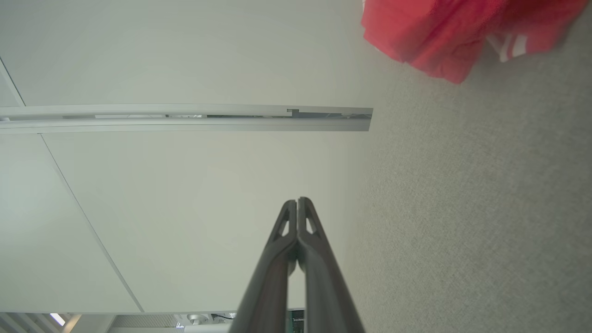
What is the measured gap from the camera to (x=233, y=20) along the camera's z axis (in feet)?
1.834

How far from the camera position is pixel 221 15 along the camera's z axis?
55.3 cm

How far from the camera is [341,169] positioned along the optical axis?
750 millimetres

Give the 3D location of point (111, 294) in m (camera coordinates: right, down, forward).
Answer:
(-0.784, 0.472, 0.950)

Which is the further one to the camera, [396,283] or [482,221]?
[396,283]

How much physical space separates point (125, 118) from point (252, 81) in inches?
15.32

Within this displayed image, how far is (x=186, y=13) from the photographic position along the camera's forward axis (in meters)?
0.549

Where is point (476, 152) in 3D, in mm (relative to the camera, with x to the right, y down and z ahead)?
(127, -22, 156)

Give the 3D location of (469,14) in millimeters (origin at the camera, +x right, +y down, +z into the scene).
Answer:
(91, -88, 113)

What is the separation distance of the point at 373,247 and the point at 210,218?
24.79 inches

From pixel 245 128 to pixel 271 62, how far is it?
19.4 centimetres

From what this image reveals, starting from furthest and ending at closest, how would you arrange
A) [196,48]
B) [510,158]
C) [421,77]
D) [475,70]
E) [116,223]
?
[116,223] → [196,48] → [421,77] → [475,70] → [510,158]

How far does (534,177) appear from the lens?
11.7 cm

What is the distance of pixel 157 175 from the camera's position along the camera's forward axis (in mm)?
732

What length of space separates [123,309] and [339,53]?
1326 mm

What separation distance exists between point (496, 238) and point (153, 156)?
2.654 feet

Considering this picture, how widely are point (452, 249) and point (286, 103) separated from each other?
57.5 cm

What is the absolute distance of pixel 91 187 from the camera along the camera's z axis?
2.423 ft

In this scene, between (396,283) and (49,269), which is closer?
(396,283)

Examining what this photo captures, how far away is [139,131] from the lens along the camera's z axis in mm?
672

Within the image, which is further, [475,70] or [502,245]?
[475,70]

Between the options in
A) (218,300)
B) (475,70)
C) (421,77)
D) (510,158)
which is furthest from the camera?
(218,300)

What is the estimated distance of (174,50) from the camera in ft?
1.922
